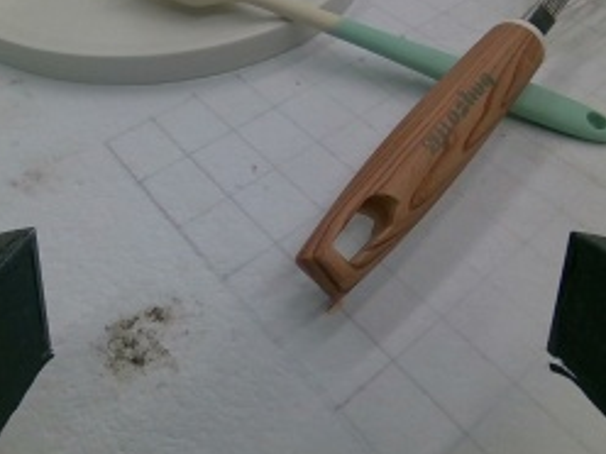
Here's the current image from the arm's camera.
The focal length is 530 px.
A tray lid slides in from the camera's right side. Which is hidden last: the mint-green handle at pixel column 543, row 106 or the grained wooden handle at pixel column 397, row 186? the grained wooden handle
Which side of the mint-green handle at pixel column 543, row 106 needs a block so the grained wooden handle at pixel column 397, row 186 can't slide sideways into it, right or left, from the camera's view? left
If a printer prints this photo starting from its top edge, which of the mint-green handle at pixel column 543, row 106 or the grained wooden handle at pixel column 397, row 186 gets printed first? the mint-green handle
